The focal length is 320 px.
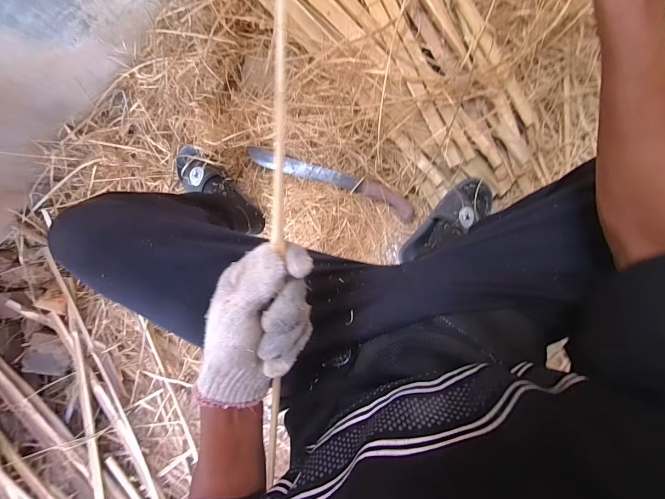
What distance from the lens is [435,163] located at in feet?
2.436

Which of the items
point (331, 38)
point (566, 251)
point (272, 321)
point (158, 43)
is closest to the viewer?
point (272, 321)

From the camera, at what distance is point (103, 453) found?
80.7 centimetres

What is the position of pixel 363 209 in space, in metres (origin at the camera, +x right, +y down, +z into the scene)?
(0.076, -0.097, 0.779)

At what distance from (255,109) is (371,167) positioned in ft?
0.978

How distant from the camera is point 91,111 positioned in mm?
790

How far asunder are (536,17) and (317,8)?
0.432m

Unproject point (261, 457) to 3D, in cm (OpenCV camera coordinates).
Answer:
(-7.4, 21.9, 34.1)

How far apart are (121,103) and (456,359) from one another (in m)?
0.935

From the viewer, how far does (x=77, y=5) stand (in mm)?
626

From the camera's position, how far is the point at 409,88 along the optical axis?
68.2 cm

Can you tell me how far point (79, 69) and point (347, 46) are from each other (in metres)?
0.590

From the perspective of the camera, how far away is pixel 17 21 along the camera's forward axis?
574mm

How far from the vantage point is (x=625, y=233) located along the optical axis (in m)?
0.291

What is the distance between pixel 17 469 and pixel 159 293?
2.992 ft

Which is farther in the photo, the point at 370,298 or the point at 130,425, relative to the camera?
the point at 130,425

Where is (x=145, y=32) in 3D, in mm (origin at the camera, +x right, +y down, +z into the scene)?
(-421, -489, 733)

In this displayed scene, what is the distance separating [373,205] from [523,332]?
1.521 ft

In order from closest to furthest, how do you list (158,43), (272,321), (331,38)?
(272,321), (331,38), (158,43)

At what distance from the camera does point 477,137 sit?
0.692m

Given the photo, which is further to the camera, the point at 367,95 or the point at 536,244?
the point at 367,95

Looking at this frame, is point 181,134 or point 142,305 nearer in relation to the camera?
point 142,305

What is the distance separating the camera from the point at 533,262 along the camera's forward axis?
0.397m
